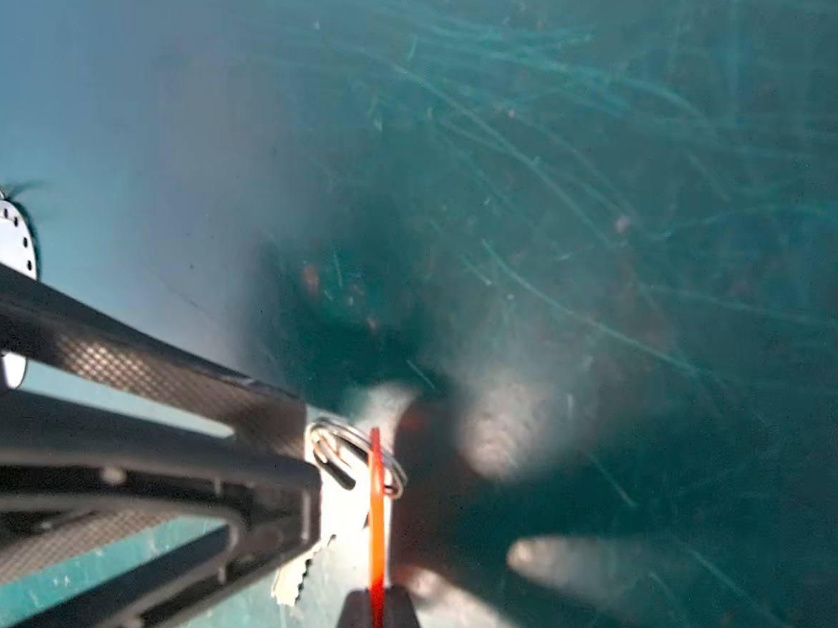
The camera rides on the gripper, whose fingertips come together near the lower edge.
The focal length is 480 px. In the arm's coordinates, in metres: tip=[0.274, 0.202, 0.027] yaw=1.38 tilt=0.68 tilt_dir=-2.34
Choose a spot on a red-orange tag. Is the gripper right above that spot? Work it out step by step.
Red-orange tag: at (376, 536)
Going straight down, the gripper lands at: (410, 563)
Offset right in the picture: about 0.002 m
Offset up in the picture: about 0.014 m
Picture right, in the arm's axes = (cos(yaw), sin(yaw)) = (cos(1.38), sin(1.38)) = (0.190, 0.982)
Picture up, in the arm's axes = (-sin(yaw), cos(yaw)) = (-0.982, 0.190)
Move = offset right * picture right + offset up * picture up = 0.002 * (0.190, 0.982) + 0.014 * (-0.982, 0.190) = (-0.013, 0.005) m
Target = tip + move = (0.274, 0.202) + (-0.013, 0.005) = (0.261, 0.207) m
Length of the move = sqrt((-0.013)^2 + 0.005^2) = 0.014 m
Lined up (within 0.02 m)? 0.014 < 0.02, so yes
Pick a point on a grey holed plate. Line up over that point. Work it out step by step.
Grey holed plate: at (8, 246)
Going straight down, the gripper lands at: (410, 563)
Offset right in the picture: about -0.185 m
Offset up in the picture: about 0.072 m
Picture right, in the arm's axes = (cos(yaw), sin(yaw)) = (cos(1.38), sin(1.38)) = (0.190, 0.982)
Picture up, in the arm's axes = (-sin(yaw), cos(yaw)) = (-0.982, 0.190)
Move = offset right * picture right + offset up * picture up = -0.185 * (0.190, 0.982) + 0.072 * (-0.982, 0.190) = (-0.106, -0.168) m
Target = tip + move = (0.274, 0.202) + (-0.106, -0.168) = (0.168, 0.034) m
Length of the move = sqrt((-0.106)^2 + (-0.168)^2) = 0.199 m
Lined up before moving (within 0.02 m)? 0.199 >= 0.02, so no
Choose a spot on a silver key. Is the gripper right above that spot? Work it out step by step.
Silver key: at (299, 579)
Going straight down, the gripper lands at: (410, 563)
Offset right in the picture: about -0.033 m
Offset up in the picture: about -0.014 m
Picture right, in the arm's axes = (cos(yaw), sin(yaw)) = (cos(1.38), sin(1.38)) = (0.190, 0.982)
Picture up, in the arm's axes = (-sin(yaw), cos(yaw)) = (-0.982, 0.190)
Move = offset right * picture right + offset up * picture up = -0.033 * (0.190, 0.982) + (-0.014) * (-0.982, 0.190) = (0.007, -0.035) m
Target = tip + move = (0.274, 0.202) + (0.007, -0.035) = (0.281, 0.167) m
Length of the move = sqrt(0.007^2 + (-0.035)^2) = 0.036 m
Lined up (within 0.02 m)? 0.036 >= 0.02, so no
